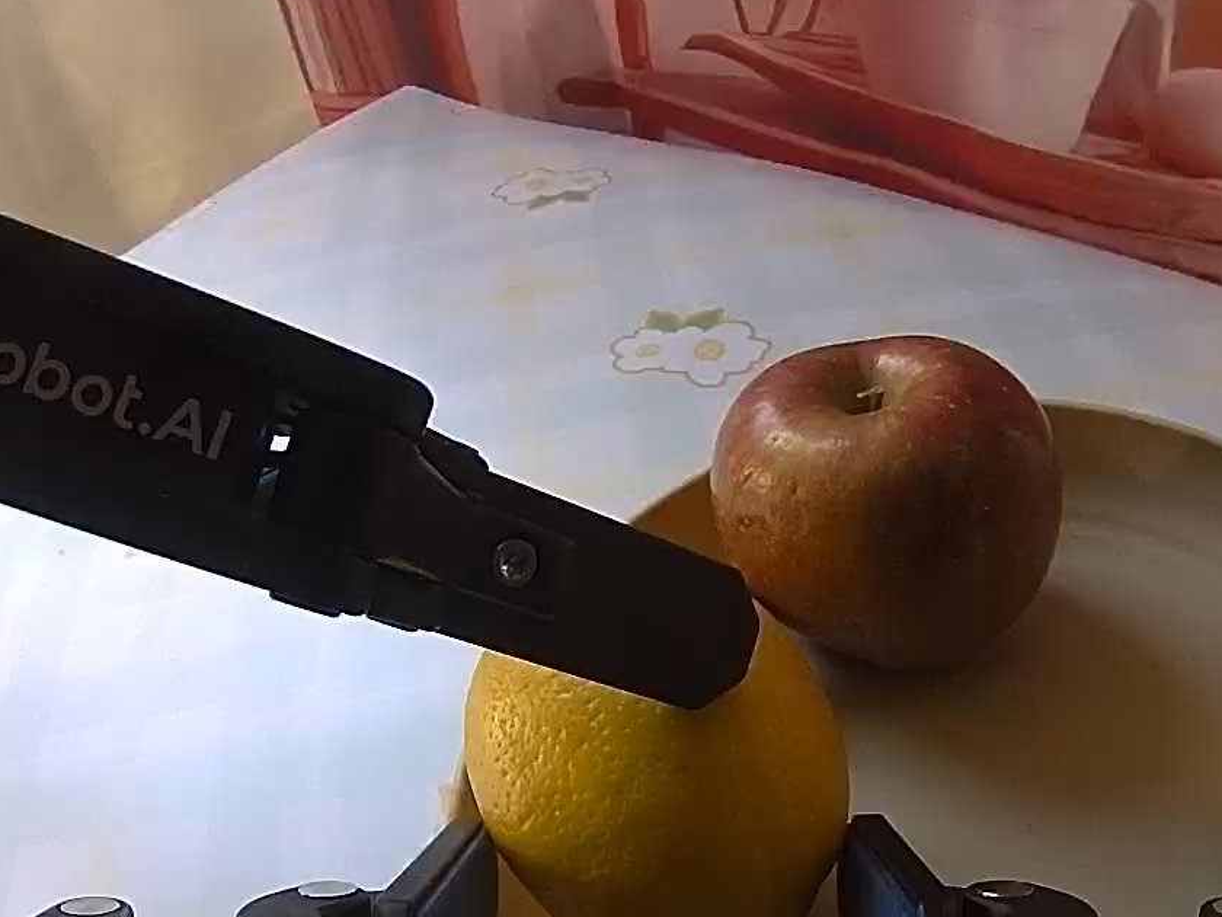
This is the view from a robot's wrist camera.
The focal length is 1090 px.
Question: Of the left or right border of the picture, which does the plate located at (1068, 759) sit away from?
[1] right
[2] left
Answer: [2] left

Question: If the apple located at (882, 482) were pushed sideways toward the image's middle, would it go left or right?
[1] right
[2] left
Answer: [2] left

